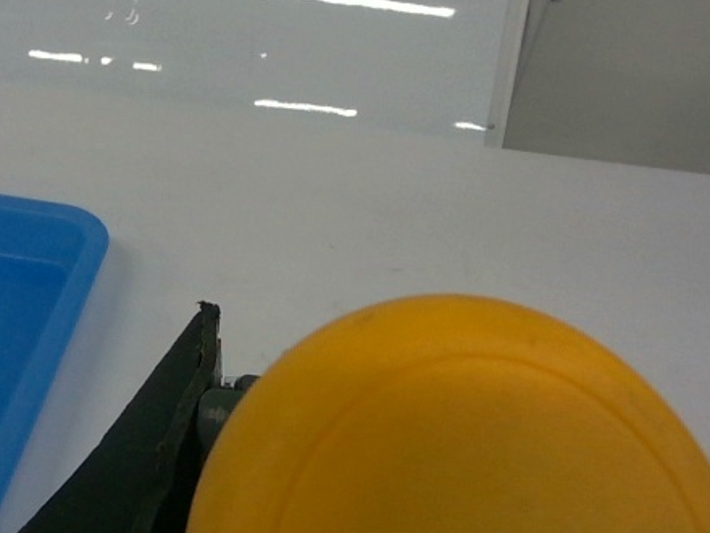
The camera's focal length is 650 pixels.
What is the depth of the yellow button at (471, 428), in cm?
6.9
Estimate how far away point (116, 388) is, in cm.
33.0
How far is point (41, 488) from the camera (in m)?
0.280
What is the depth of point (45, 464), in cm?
28.9
